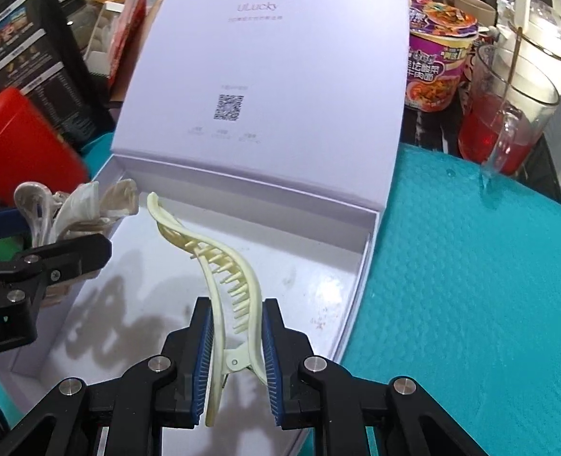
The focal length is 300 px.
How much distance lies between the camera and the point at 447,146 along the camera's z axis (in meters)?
0.27

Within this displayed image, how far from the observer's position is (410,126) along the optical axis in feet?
0.93

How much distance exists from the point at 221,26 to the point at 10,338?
0.779 ft

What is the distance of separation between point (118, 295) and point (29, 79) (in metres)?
0.27

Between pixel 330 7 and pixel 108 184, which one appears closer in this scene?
pixel 330 7

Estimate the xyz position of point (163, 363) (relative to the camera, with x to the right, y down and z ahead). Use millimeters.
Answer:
(-31, 37, 70)

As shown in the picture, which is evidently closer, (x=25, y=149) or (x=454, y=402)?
(x=454, y=402)

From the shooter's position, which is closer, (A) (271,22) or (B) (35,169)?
(A) (271,22)

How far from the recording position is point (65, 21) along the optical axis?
19.3 centimetres

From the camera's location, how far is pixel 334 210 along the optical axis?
0.18 m

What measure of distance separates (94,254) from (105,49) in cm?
27.5

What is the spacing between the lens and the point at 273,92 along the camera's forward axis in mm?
177

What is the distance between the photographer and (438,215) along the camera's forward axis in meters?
0.21

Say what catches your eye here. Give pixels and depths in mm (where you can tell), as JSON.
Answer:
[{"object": "teal mat", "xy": [483, 285], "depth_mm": 180}, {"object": "cream toothed hair clip", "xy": [224, 281]}]

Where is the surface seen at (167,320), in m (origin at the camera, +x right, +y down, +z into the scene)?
(-0.082, 0.069, 0.200)

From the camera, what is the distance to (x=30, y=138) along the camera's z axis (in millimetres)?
200

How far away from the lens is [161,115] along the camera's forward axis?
204 mm

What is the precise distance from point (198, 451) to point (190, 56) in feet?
0.95
